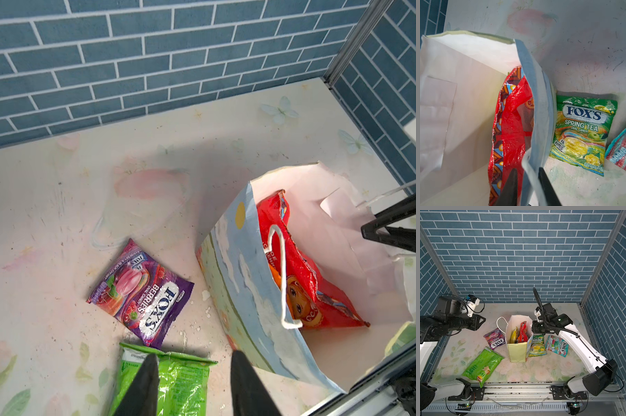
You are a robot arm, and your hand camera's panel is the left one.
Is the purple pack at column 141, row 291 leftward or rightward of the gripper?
left
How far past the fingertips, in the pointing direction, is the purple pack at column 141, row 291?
~277 millimetres
